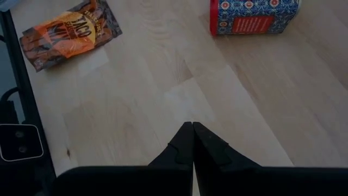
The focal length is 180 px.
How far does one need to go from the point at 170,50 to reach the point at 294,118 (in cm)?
16.0

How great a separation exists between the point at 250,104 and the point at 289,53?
0.074m

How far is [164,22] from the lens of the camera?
0.767ft

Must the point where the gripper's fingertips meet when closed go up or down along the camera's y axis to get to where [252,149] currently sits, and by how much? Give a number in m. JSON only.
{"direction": "down", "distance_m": 0.035}

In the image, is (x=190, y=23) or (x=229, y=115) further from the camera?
(x=190, y=23)

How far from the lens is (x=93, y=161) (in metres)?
0.210

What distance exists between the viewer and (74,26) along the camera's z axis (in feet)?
0.805

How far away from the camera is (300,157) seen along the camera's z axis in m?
0.176

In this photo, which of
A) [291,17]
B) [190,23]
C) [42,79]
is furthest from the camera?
[42,79]

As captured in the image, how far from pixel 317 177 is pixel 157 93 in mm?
188

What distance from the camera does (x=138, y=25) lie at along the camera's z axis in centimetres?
24.0

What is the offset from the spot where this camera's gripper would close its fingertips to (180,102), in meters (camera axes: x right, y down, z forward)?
(-0.004, -0.014, 0.099)

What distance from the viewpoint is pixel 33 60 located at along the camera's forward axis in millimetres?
229

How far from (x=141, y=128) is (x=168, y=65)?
0.275ft

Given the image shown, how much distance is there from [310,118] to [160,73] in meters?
0.171

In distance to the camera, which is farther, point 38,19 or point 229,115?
point 38,19

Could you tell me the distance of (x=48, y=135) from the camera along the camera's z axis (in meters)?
0.227

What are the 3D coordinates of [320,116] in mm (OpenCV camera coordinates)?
(151, 19, 181)

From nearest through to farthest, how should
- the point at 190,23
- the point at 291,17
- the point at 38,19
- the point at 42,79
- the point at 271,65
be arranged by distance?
the point at 291,17, the point at 271,65, the point at 190,23, the point at 42,79, the point at 38,19

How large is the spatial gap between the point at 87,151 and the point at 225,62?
0.198 m

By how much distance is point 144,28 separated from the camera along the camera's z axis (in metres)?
0.237

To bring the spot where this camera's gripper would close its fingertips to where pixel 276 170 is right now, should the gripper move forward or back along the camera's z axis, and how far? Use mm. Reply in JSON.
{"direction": "back", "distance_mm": 74}

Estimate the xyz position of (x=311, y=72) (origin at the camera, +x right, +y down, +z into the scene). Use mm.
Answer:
(149, -28, 191)

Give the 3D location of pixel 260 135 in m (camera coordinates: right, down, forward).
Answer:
(0.091, 0.040, 0.186)

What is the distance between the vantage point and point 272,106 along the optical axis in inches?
7.50

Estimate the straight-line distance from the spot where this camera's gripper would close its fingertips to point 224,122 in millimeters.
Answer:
97
